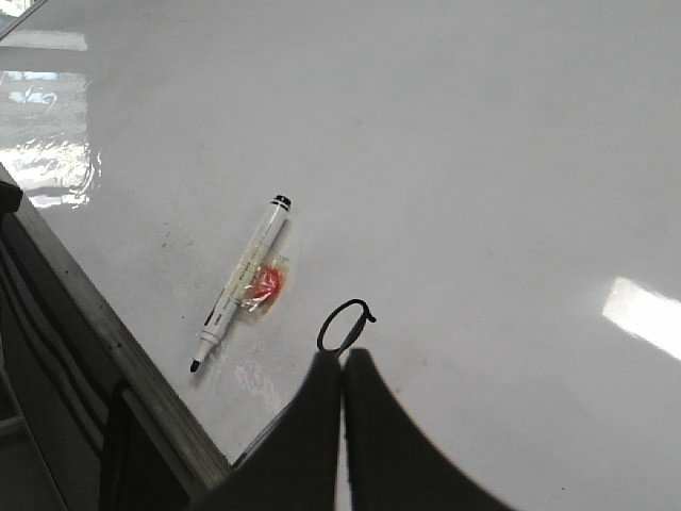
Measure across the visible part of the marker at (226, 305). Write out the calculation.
Real size ≈ 14.6 cm
Edges: (191, 370), (285, 197)
Size in the image = √((285 - 191)² + (370 - 197)²) = 197 px
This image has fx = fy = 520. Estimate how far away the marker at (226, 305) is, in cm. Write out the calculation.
Distance from the camera = focal length · real size / size in the image = 520 · 14.6 / 197 = 38.5 cm
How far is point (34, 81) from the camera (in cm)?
68.7
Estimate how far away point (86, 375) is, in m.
0.49
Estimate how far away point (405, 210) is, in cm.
37.3
